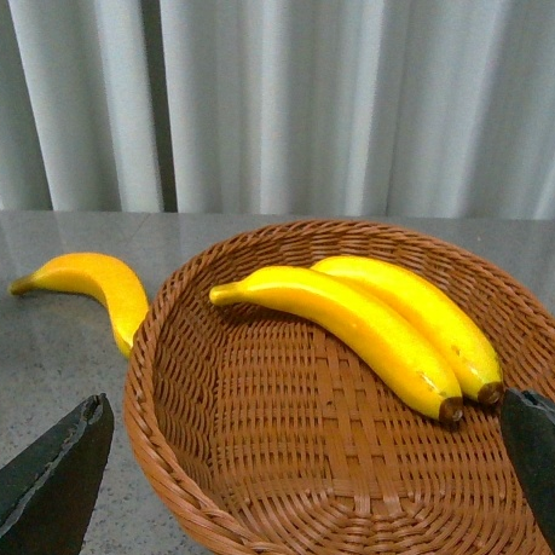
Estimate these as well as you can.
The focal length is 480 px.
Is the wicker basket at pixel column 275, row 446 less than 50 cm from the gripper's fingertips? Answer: yes
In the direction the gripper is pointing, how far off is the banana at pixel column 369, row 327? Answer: 19.9 cm
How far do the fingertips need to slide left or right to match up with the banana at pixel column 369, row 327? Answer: right by 7.0 cm
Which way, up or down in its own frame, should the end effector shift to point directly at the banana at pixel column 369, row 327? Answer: down
